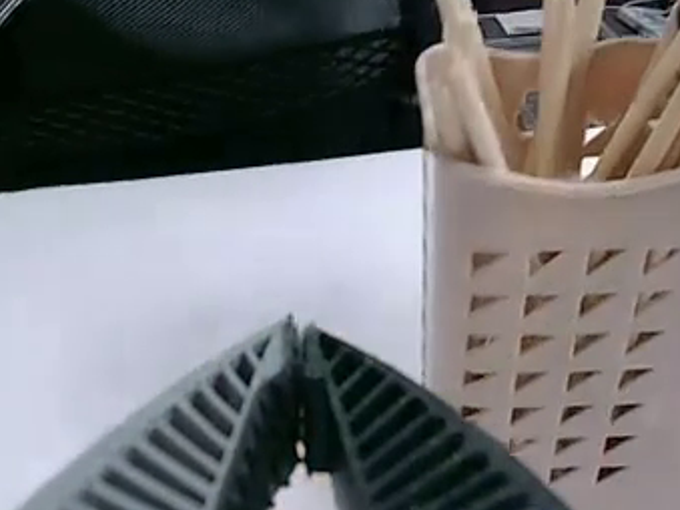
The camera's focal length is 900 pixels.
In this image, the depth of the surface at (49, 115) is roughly 88 centimeters.
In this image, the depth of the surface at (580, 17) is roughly 27 centimeters.
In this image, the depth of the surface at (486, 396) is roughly 31 centimeters.
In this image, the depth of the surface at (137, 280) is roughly 47 centimeters.
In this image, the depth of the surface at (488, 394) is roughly 30 centimeters.
